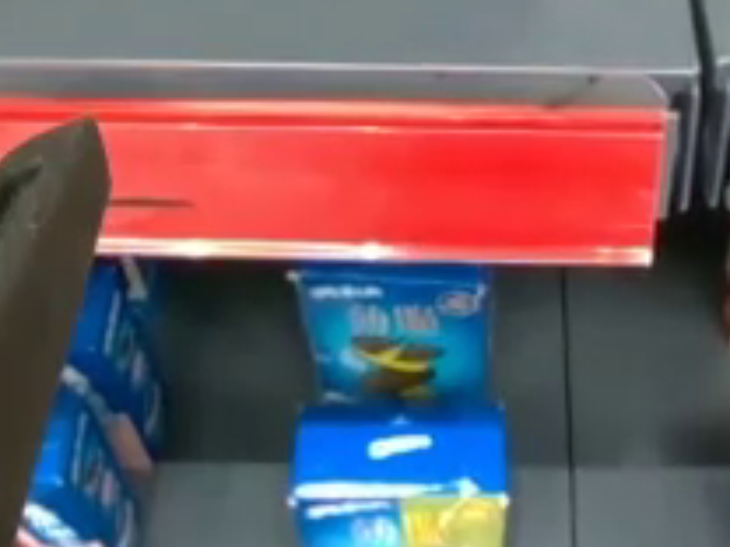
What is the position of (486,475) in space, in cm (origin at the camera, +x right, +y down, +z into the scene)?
(5.5, 8.9, 51.2)

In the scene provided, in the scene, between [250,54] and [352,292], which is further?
[352,292]

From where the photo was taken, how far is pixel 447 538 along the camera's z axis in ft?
1.787

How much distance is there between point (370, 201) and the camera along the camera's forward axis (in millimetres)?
274

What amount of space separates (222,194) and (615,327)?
0.455 metres

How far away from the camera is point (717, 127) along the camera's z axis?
26.3 centimetres

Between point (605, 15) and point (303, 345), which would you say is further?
point (303, 345)

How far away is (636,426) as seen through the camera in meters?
0.653

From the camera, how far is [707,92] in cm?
26.2

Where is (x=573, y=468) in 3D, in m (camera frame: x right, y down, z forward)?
(0.119, 0.110, 0.644)

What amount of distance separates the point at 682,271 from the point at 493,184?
0.468 meters

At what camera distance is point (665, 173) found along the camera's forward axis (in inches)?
10.29

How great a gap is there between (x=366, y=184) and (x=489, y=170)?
30 mm

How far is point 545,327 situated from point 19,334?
0.611 metres

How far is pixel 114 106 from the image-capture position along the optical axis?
27.3cm

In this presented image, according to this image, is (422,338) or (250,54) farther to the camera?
(422,338)

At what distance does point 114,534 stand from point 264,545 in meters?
0.080

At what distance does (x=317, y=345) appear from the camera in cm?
62.9

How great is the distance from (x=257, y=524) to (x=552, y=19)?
0.429 meters

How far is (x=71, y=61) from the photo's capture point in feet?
0.904

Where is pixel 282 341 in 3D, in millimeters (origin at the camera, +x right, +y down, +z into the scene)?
(-48, 41, 703)
